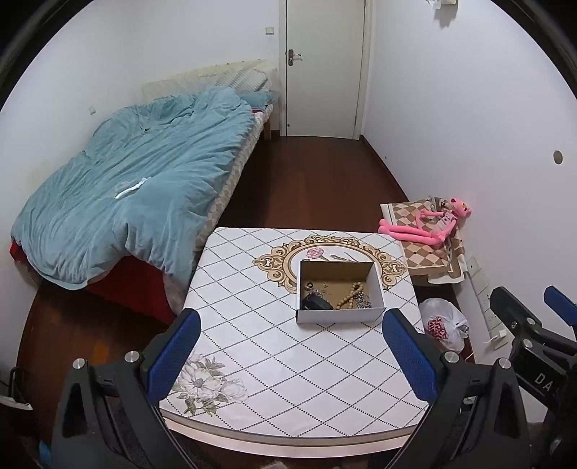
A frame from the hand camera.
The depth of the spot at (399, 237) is 37.0 inches.
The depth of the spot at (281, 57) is 64.0 inches.
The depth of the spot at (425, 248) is 35.3 inches.
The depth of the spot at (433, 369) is 2.4 inches.
